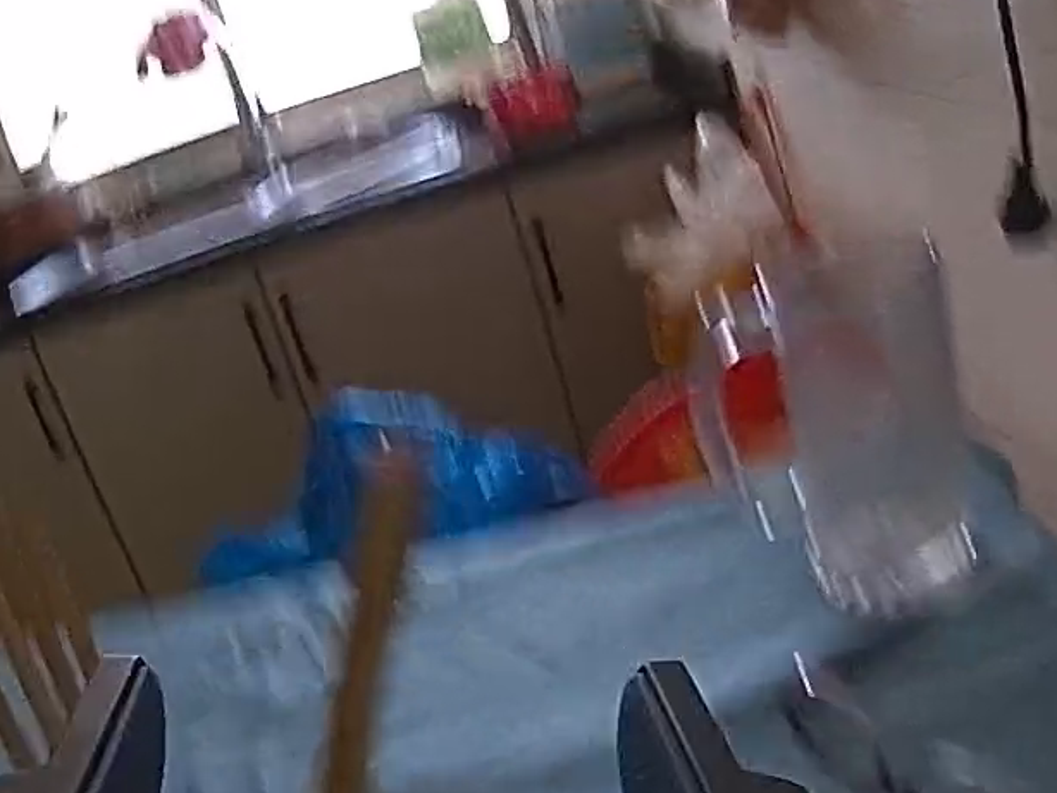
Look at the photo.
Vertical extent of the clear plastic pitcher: 14.4 centimetres
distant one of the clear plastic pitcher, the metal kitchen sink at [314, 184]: The metal kitchen sink
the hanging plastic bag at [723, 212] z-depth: 114.2 centimetres
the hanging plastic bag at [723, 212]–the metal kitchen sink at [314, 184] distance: 72.3 centimetres
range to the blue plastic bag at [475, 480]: 82.2 centimetres
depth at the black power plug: 55.5 centimetres
